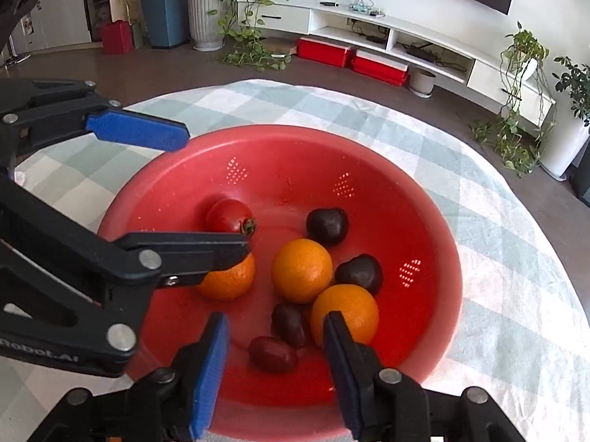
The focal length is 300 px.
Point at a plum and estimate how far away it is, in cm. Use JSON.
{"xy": [291, 323], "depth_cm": 15.9}
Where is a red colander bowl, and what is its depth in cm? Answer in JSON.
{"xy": [436, 222], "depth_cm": 15.5}
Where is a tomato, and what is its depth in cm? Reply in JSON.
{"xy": [230, 216], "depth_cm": 19.2}
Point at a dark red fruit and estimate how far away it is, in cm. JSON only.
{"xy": [272, 353], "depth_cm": 14.9}
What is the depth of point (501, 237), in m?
0.228
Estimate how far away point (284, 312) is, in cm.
16.3
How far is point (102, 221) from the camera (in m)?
0.144
